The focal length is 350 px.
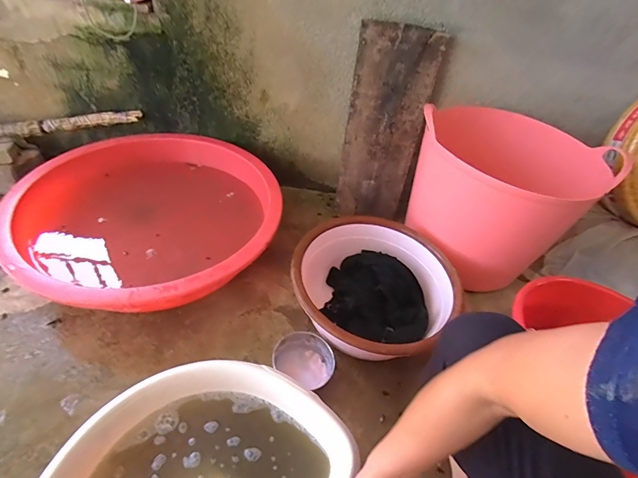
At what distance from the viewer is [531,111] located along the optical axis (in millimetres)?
1117

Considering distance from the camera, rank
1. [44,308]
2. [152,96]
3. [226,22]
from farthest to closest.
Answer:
[152,96] → [226,22] → [44,308]

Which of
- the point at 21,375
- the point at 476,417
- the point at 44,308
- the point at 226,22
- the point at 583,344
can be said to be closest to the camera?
the point at 583,344

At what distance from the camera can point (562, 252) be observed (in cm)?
111.8

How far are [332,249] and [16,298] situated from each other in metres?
0.812

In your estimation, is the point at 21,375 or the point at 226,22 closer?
the point at 21,375

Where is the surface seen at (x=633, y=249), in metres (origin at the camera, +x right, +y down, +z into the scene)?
(0.955, 0.031, 1.060)

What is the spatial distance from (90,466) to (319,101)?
1046 millimetres

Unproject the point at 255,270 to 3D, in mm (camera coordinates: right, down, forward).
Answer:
(-185, 90, 1014)

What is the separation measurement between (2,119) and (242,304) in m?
1.073

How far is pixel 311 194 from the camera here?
1.291 metres

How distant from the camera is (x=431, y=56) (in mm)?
965

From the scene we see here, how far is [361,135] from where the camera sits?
107.2 cm

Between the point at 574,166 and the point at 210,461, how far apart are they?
119.9cm

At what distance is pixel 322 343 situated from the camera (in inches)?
32.33

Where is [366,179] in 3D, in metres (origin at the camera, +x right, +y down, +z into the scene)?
(0.156, -0.195, 1.150)

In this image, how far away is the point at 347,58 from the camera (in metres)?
1.012

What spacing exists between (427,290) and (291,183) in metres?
0.636

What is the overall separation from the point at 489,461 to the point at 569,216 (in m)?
0.621

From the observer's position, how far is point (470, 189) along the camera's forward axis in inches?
33.45

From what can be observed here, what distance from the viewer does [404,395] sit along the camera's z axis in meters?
0.810

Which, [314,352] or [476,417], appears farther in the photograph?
[314,352]
